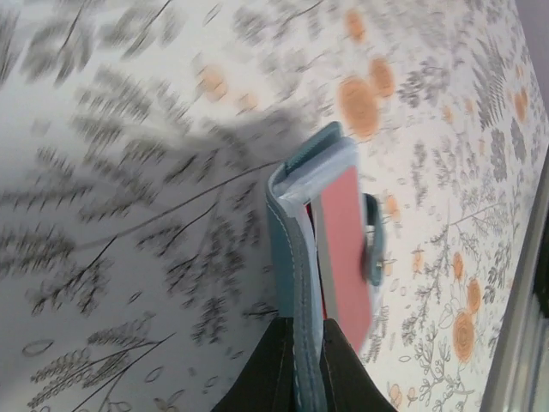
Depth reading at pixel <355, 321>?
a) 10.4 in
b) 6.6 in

b

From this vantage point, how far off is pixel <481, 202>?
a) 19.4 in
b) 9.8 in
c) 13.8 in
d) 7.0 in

c

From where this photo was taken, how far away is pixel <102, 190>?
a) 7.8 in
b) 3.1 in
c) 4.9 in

c

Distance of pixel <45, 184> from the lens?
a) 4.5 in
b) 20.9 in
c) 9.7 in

a

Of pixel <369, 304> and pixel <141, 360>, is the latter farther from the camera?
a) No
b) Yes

a

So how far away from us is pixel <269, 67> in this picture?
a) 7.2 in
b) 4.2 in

a

